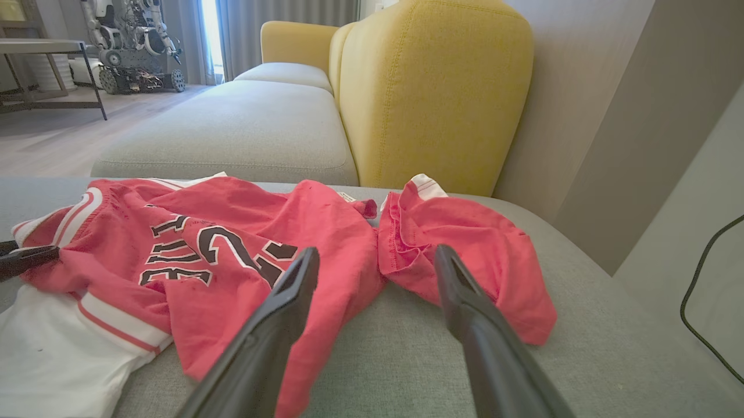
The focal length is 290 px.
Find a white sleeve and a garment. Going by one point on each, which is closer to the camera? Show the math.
White sleeve: at (65, 367), depth ≈ 17.4 cm
Garment: at (427, 219), depth ≈ 28.6 cm
Comparison: 17.4 < 28.6
Closer: white sleeve
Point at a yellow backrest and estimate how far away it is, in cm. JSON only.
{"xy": [437, 60], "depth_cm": 49.4}
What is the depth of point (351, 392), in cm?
18.7
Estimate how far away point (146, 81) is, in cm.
257.2
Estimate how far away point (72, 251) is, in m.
0.216
